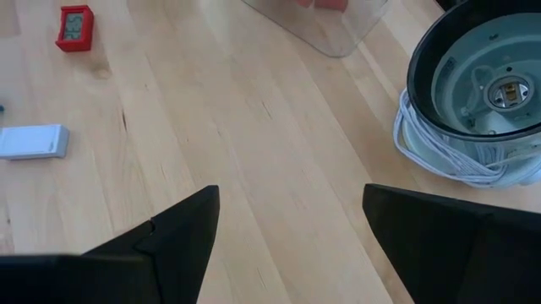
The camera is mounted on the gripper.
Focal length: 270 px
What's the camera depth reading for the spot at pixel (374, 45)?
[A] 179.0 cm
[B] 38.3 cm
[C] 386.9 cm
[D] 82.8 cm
B
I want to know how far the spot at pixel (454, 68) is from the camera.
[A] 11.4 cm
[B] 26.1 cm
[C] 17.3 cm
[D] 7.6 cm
B
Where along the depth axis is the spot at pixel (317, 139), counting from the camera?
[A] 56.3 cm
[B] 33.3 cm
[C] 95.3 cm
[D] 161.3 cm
B
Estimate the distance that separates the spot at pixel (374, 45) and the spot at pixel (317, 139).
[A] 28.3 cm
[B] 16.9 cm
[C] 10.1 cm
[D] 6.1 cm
B
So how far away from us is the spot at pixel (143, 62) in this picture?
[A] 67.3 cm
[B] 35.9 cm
B
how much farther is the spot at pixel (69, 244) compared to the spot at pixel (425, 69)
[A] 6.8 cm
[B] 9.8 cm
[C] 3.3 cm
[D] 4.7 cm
D
